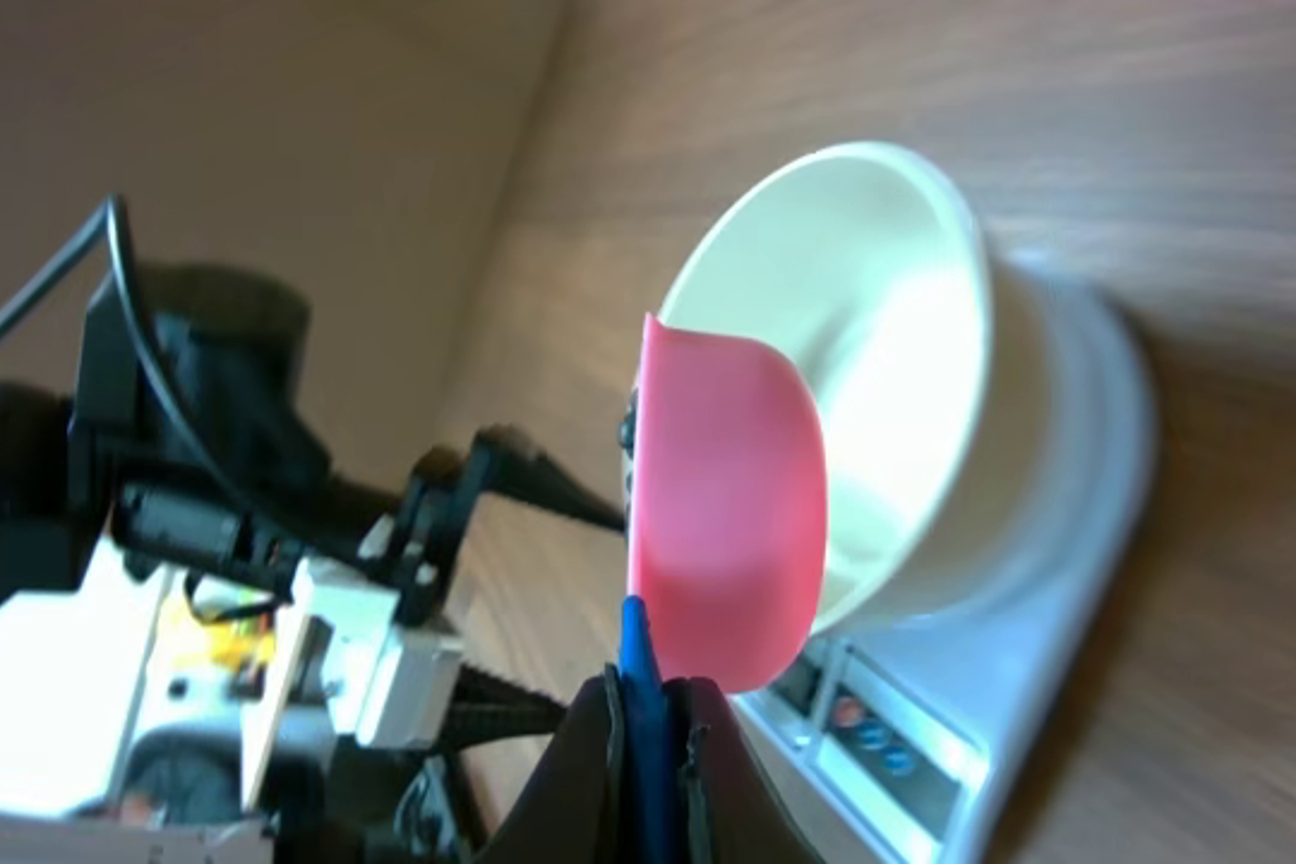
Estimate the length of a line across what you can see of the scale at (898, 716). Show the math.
Actual size ≈ 20.2 cm
Edge pixels: (838, 812), (1125, 335)
Apparent size = √((1125 - 838)² + (812 - 335)²) = 557 px
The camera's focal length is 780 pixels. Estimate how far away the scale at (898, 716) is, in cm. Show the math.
Depth = focal length · actual size / apparent size = 780 · 20.2 / 557 = 28.3 cm
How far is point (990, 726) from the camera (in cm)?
25.1
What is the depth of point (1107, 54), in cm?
29.3
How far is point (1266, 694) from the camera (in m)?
0.21
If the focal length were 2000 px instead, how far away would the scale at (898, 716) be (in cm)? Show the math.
Depth = focal length · actual size / apparent size = 2000 · 20.2 / 557 = 72.5 cm
